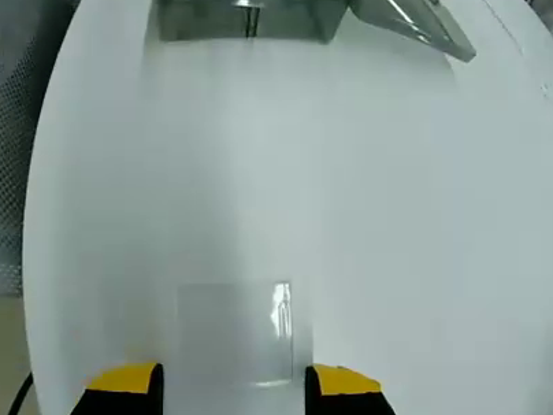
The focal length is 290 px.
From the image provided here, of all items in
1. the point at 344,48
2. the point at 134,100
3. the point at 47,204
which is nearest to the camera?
the point at 47,204

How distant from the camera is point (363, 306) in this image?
130mm

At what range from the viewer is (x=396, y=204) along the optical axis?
0.486 feet

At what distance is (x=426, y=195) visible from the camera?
154 mm

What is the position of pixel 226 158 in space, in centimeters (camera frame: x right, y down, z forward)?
(-2.4, -2.4, 13.8)

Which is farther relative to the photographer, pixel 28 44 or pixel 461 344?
pixel 28 44

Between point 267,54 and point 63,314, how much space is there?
0.185 meters

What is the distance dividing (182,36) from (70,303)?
166 mm

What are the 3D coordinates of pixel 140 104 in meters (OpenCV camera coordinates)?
(-0.072, -0.058, 0.139)

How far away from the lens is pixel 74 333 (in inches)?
4.03

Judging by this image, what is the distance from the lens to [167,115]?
5.50 inches

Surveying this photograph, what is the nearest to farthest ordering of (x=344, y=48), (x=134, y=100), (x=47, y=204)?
(x=47, y=204)
(x=134, y=100)
(x=344, y=48)

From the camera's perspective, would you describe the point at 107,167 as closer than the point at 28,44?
Yes

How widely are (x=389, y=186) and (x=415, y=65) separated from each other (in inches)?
4.59

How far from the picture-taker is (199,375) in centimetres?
10.9

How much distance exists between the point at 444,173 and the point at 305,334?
12.9cm

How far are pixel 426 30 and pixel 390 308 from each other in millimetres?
184

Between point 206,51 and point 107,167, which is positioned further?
point 206,51

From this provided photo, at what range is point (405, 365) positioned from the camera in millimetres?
126

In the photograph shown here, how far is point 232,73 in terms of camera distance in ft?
0.504

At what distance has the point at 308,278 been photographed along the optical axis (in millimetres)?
129

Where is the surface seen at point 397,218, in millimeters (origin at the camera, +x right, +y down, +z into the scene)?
(65, 5, 146)

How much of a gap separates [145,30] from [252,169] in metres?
0.128
